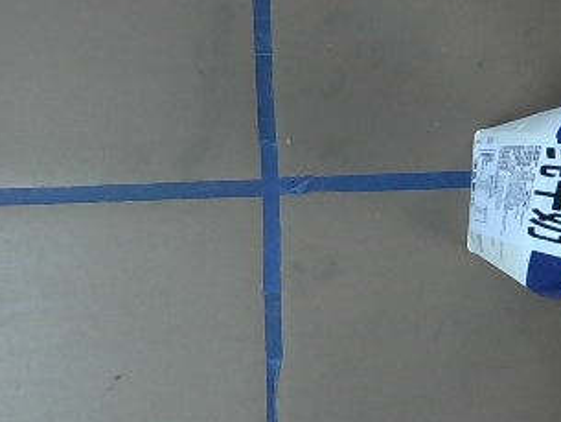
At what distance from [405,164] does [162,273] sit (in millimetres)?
155

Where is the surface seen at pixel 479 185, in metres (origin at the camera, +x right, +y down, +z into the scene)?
(0.111, -0.015, 0.482)

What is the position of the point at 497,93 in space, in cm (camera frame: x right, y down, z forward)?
(12.5, -6.8, 49.2)

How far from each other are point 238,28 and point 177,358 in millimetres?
196

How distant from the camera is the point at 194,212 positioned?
0.498 m

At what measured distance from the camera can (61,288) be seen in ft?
1.650

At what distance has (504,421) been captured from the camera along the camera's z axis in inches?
20.31

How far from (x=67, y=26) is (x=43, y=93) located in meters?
0.041

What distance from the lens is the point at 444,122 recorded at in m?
0.493

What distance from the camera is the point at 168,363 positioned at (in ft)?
1.671

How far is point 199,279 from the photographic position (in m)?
0.503

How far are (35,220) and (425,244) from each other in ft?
0.747

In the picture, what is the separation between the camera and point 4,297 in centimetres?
50.3

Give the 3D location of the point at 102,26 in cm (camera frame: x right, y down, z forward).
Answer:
(-10.2, -10.5, 48.4)

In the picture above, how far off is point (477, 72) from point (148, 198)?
0.203 meters

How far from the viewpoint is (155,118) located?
491 mm

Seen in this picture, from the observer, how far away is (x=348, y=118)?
0.492m

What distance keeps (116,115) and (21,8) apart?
0.081 m
